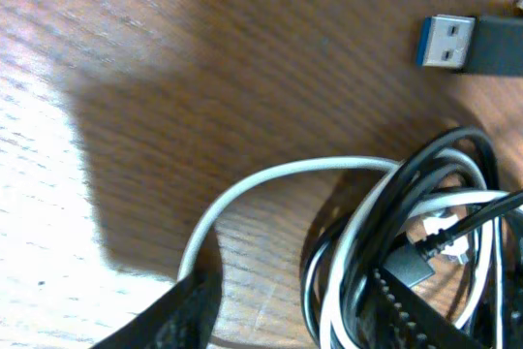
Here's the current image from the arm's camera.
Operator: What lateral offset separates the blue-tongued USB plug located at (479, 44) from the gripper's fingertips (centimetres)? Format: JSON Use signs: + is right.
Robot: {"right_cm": 5.3}
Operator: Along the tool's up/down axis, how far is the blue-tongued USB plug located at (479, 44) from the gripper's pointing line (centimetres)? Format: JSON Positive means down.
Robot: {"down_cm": -6.7}
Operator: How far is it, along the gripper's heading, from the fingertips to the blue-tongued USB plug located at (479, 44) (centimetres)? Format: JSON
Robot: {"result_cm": 2.1}
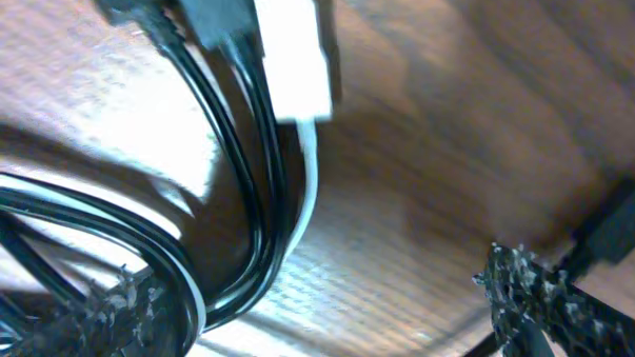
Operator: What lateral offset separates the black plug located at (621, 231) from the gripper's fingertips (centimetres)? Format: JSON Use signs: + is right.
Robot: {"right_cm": 7.8}
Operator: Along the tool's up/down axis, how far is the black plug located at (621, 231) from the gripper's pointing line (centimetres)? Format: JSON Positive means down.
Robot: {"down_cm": -1.7}
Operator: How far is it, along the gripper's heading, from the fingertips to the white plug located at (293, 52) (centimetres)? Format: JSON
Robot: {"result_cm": 1.1}
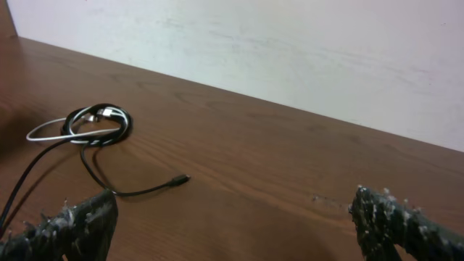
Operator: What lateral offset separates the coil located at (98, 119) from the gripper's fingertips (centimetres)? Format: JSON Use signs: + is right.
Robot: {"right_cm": -24.9}
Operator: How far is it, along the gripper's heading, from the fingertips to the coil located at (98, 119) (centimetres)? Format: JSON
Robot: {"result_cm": 33.3}
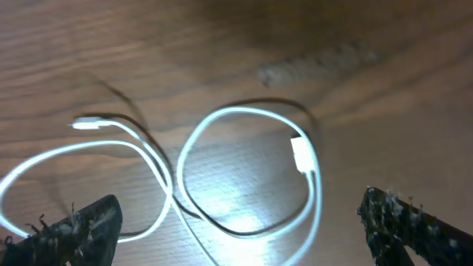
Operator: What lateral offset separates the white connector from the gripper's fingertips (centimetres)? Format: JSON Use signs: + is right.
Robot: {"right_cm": 5.1}
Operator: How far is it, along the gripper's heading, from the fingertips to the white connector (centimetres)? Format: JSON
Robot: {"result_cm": 8.9}
